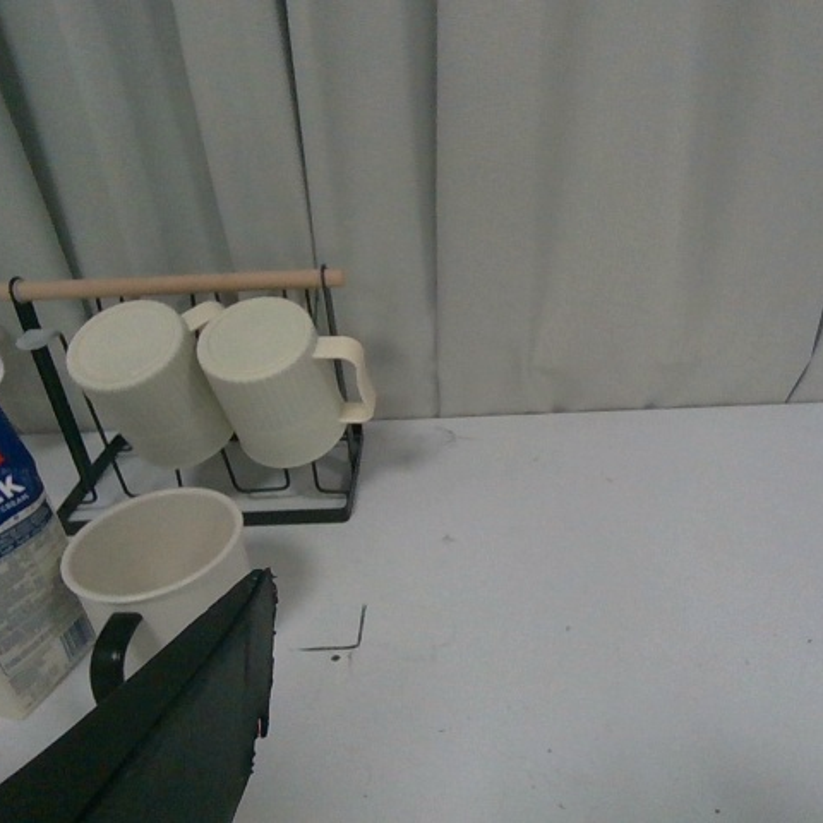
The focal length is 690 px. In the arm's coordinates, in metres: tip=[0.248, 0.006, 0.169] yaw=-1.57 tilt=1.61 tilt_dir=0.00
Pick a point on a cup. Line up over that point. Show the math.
Cup: pixel (158, 552)
Where the gripper would land: below the image
Offset right in the image ≈ -0.209 m
Offset up in the image ≈ 0.256 m
Image right, in the arm's axes = (cos(yaw), sin(yaw)) = (cos(-1.57), sin(-1.57)) = (0.001, -1.000)
Image up, in the arm's axes = (-sin(yaw), cos(yaw)) = (1.000, 0.001)
Move = offset right × image right + offset up × image up = -0.209 × (0.001, -1.000) + 0.256 × (1.000, 0.001) = (0.256, 0.209) m
New position = tip + move = (0.248, 0.006) + (0.256, 0.209) = (0.504, 0.215) m
Distance to move = √(0.256² + 0.209²) = 0.330 m
Lined up to begin with (within 0.02 m)? 0.330 ≥ 0.02, so no
